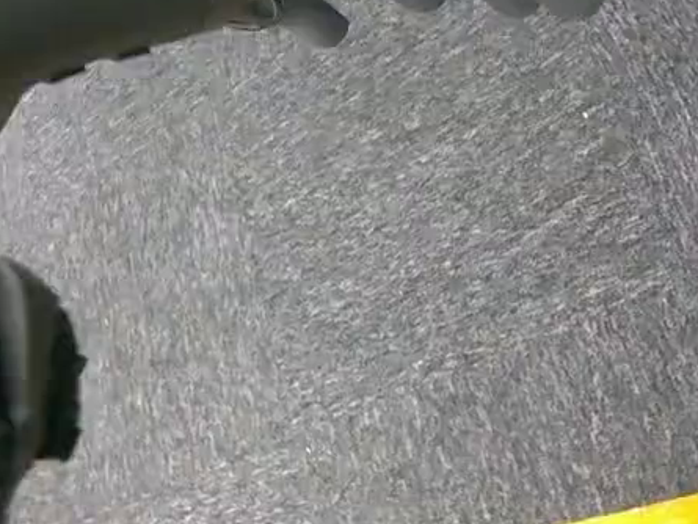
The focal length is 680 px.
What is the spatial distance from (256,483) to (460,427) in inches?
13.36

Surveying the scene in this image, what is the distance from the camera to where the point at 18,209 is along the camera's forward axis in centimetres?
148.6

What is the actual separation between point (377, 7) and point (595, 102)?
0.353 m

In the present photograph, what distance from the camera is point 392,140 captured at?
33.32 inches

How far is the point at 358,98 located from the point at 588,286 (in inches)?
16.14

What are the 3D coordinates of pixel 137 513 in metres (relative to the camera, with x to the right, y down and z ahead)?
(-0.318, 0.385, 1.104)

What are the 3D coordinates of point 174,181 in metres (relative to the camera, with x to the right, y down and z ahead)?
(-0.275, -0.132, 1.141)

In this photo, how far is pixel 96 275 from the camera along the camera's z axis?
1.259m

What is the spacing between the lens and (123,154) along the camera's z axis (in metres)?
1.249

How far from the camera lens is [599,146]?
658 mm

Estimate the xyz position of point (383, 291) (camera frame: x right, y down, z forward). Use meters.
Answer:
(0.044, 0.035, 0.829)

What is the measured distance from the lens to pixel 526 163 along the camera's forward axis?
71.4 centimetres

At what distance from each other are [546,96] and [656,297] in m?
0.249

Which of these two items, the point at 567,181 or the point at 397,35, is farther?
the point at 397,35

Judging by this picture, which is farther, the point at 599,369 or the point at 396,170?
the point at 396,170

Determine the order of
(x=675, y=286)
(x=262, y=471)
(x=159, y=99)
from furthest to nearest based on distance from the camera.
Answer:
(x=159, y=99) > (x=262, y=471) > (x=675, y=286)

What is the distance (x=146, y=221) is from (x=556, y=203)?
73.8 cm

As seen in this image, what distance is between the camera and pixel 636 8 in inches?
25.53

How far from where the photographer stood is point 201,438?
40.36 inches

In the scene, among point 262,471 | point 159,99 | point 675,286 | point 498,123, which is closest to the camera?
point 675,286

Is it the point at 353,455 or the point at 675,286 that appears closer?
the point at 675,286

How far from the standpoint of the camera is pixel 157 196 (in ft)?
3.830

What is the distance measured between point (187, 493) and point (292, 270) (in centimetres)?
37.1
